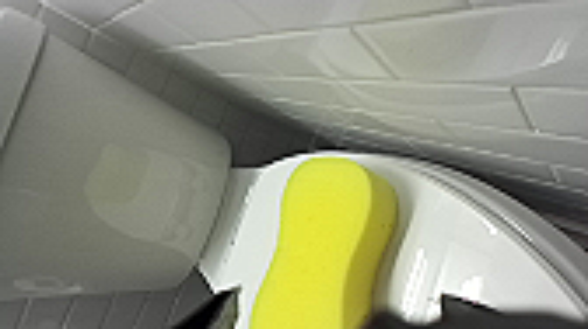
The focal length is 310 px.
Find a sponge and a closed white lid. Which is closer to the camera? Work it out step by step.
Sponge: at (327, 236), depth ≈ 30.8 cm
Closed white lid: at (456, 253), depth ≈ 27.8 cm
Depths: 27.8 < 30.8
Answer: closed white lid
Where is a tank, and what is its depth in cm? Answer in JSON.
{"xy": [106, 183], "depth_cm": 45.8}
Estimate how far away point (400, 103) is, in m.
0.31
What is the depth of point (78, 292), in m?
0.52
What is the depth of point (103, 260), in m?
0.49
